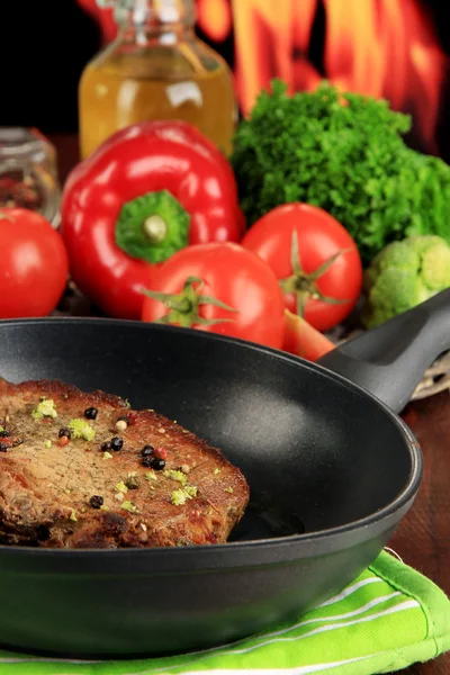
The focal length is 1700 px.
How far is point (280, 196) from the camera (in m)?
0.838
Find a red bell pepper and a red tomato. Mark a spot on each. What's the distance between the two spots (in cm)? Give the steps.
Red bell pepper: pixel (144, 208), depth ≈ 80.7 cm
Red tomato: pixel (218, 294), depth ≈ 72.6 cm
Gap across the image ≈ 5.5 cm
Depth gap = 80.7 − 72.6 = 8.1 cm
Straight-line distance = √(gap across the image² + depth gap²) = √(5.5² + 8.1²) = 9.8 cm
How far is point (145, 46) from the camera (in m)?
0.921
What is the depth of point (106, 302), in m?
0.822
